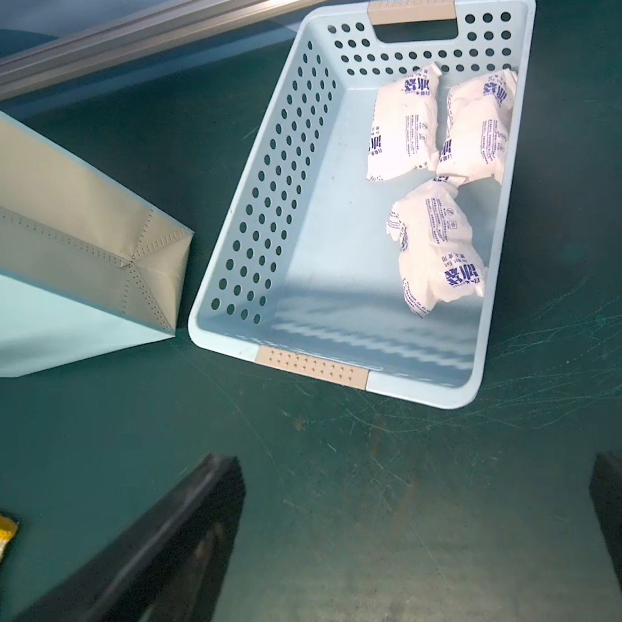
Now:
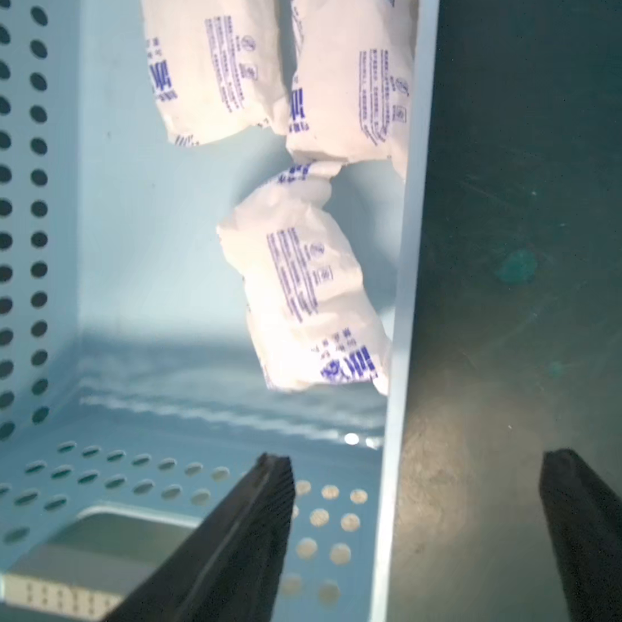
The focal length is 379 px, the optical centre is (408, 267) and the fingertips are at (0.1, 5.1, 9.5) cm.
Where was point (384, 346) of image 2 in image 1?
[483, 267]
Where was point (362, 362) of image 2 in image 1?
[470, 271]
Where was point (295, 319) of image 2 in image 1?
[435, 241]
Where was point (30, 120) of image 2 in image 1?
[304, 162]
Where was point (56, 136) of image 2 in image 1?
[309, 173]
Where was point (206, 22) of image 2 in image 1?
[406, 117]
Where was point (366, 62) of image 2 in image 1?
[486, 125]
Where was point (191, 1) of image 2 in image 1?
[400, 109]
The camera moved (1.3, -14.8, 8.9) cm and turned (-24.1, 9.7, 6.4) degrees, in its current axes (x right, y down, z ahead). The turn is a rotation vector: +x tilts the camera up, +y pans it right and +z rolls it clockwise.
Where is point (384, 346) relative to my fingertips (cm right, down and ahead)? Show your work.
Same point in image 1: (483, 267)
Lens distortion: small
Corrected for the turn = (483, 267) rotated by (24.1, -9.7, -6.4) degrees = (411, 93)
Shift in y = 93 - 346 = -253 px
Pixels from centre = 93 - 267 = -174 px
Depth = (focal length · move down - pixels from centre · move ahead) / shift = (379 · (-14.8) - (-174) · 8.9) / (-253) = (-5609.2 - (-1548.6)) / (-253) = -4060.6 / (-253) = 16.0 cm
Right of the camera ≈ -1.0 cm
Down from the camera ≈ 3.1 cm
Offset = (right, down, depth) - fingertips = (-1.0, 3.1, 16.0) - (0.1, 5.1, 9.5) = (-1.1, -2.0, 6.5) cm
If I closed now, would that point be between the fingertips? no
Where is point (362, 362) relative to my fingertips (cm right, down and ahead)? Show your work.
Same point in image 1: (470, 271)
Lens distortion: small
Corrected for the turn = (470, 271) rotated by (24.1, -9.7, -6.4) degrees = (398, 99)
Shift in y = 99 - 362 = -263 px
Pixels from centre = 99 - 267 = -168 px
Depth = (focal length · move down - pixels from centre · move ahead) / shift = (379 · (-14.8) - (-168) · 8.9) / (-263) = (-5609.2 - (-1495.2)) / (-263) = -4114 / (-263) = 15.6 cm
Right of the camera ≈ -1.9 cm
Down from the camera ≈ 3.7 cm
Offset = (right, down, depth) - fingertips = (-1.9, 3.7, 15.6) - (0.1, 5.1, 9.5) = (-2.0, -1.4, 6.1) cm
If I closed now, would that point be between the fingertips? no
